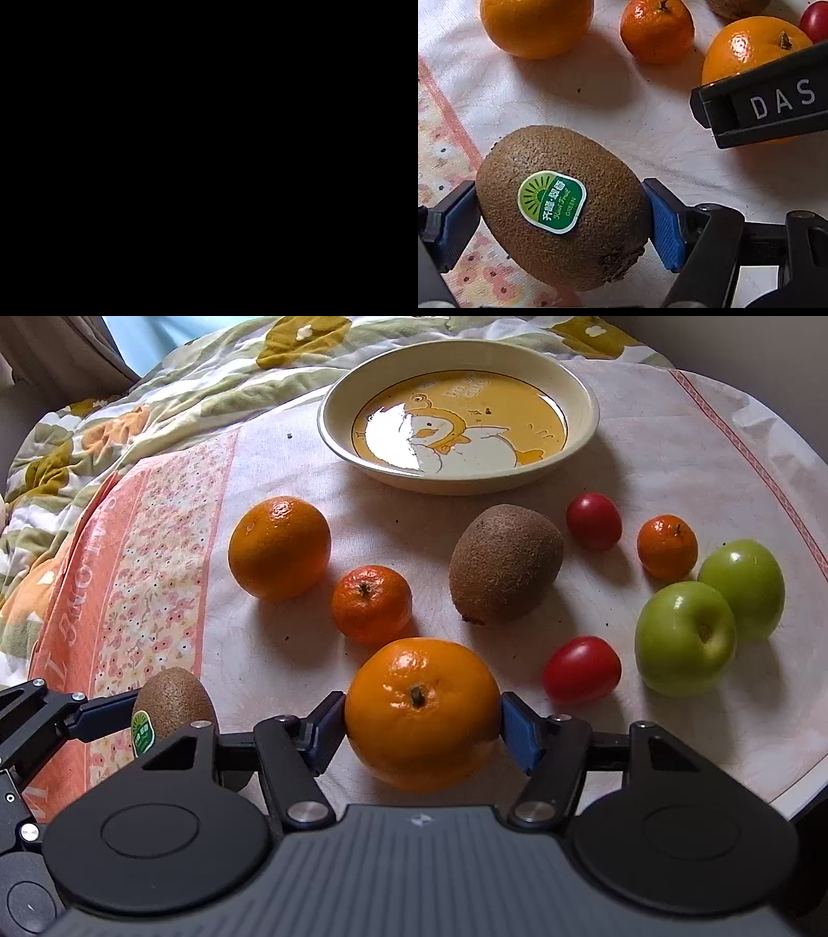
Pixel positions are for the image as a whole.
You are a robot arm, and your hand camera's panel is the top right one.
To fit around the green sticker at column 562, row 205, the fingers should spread 2.0 cm.
